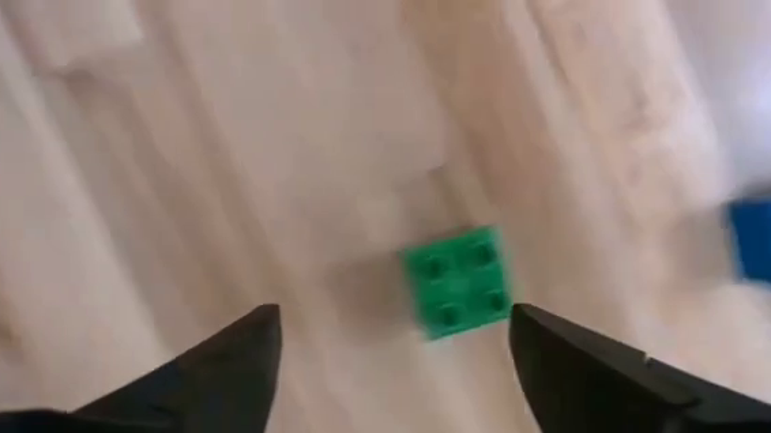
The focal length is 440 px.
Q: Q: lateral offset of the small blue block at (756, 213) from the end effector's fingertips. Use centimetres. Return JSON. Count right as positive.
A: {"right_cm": 13}
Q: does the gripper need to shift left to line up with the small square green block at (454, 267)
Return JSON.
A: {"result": false}
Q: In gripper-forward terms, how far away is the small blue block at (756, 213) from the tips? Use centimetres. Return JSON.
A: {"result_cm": 6}
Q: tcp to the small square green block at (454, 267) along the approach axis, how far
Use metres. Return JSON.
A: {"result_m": 0.05}
